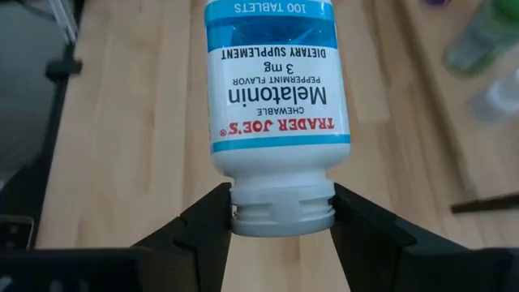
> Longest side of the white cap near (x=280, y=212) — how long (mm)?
33 millimetres.
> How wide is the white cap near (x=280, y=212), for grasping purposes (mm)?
15 millimetres.
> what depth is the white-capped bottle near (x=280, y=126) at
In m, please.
0.082 metres.
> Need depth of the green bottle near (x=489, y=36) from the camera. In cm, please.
25.1 centimetres.
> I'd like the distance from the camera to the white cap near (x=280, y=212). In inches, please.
3.3 inches.
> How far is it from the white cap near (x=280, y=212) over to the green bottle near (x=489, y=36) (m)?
0.302 metres.
